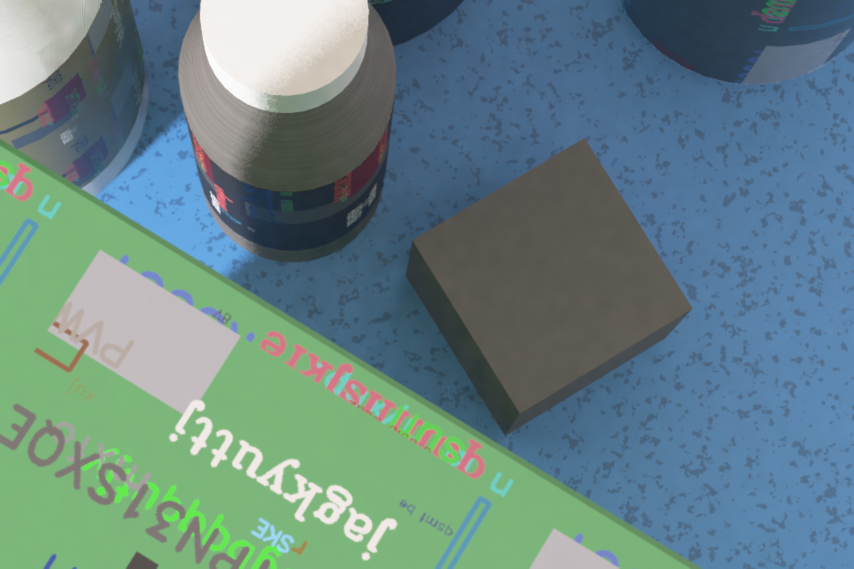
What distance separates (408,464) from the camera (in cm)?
28.7

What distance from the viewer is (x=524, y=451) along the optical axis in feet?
1.853

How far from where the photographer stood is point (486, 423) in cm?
56.5

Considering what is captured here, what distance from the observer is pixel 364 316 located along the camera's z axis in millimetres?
568

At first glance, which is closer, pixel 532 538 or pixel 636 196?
pixel 532 538

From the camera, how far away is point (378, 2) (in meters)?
0.538

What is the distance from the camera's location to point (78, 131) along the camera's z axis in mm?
513

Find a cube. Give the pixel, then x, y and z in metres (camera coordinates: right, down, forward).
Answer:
(544, 286), at (0.025, 0.000, 0.527)

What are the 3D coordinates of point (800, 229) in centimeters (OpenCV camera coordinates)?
(8.6, -1.3, 57.6)

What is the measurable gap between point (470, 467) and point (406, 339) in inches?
11.08

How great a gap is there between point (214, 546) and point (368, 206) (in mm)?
270

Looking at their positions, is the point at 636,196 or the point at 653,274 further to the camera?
the point at 636,196

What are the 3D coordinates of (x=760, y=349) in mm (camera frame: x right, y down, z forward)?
(76, 15, 571)

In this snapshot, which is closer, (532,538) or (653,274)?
(532,538)

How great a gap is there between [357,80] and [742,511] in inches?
6.29

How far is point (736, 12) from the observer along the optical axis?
525 mm

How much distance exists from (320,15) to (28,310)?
0.545 ft

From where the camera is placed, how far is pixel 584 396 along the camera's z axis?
56.7cm
